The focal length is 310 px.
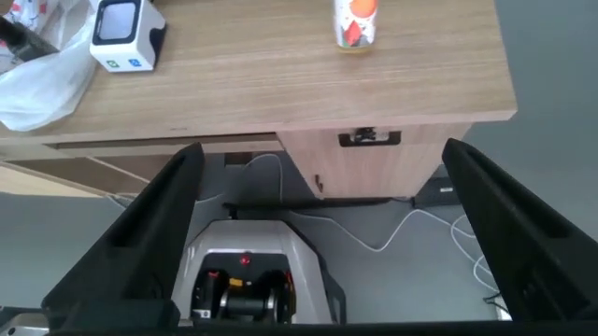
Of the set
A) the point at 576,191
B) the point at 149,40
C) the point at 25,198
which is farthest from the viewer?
the point at 25,198

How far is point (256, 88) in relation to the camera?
0.503 m

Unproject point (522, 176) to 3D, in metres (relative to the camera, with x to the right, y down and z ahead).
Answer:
(0.812, 0.032, 1.105)

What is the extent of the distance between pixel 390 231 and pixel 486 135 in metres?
0.529

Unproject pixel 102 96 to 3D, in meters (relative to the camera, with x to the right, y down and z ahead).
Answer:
(-0.361, -0.131, 0.558)

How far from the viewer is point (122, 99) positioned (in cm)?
54.7

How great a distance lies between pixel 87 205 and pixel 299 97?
4.269 feet

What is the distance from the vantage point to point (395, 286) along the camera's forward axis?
3.515 ft

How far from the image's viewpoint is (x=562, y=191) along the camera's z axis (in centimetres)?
106.1

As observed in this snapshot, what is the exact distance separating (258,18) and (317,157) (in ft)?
0.983

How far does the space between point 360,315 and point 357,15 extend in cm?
97.6

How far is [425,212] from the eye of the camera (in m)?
1.129

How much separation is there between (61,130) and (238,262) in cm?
55.4

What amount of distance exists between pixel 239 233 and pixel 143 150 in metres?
0.391

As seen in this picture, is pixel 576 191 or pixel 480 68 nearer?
pixel 480 68

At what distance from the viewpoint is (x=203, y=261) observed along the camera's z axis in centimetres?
90.4

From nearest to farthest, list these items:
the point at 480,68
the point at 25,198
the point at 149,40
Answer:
1. the point at 480,68
2. the point at 149,40
3. the point at 25,198

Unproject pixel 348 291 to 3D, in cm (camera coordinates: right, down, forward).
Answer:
(17.9, 44.2, 109.3)

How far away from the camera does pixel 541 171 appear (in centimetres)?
109.7

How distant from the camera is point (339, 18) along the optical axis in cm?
42.5

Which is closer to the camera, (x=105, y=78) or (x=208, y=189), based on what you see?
(x=105, y=78)

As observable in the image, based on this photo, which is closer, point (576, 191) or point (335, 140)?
point (335, 140)

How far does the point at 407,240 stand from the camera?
1110mm
